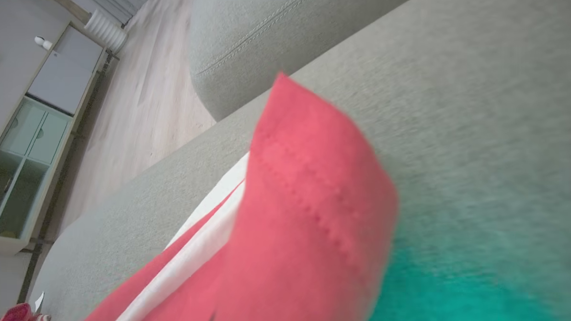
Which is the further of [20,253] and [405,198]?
[20,253]

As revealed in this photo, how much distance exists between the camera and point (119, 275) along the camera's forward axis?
18.2 cm

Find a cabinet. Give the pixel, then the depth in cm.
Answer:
[29,143], 155.3 cm

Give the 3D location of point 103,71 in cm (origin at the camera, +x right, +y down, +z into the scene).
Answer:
(-203.8, -99.8, 264.0)

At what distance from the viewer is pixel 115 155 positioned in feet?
4.651

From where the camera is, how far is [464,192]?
80mm

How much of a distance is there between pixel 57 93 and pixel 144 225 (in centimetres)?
241.0

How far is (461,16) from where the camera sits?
119mm

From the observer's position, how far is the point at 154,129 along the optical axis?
48.96 inches

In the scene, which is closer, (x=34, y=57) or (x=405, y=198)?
(x=405, y=198)

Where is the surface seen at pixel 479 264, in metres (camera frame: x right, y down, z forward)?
(0.059, 0.032, 0.069)

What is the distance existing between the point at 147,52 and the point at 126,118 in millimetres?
689

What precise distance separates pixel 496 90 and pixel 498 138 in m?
0.022

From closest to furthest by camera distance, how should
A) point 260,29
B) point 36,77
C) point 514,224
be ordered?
point 514,224
point 260,29
point 36,77

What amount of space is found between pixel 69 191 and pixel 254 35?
2.156 metres

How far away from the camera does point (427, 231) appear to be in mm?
81

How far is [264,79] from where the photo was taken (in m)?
0.357

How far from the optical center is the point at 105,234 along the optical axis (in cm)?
24.2
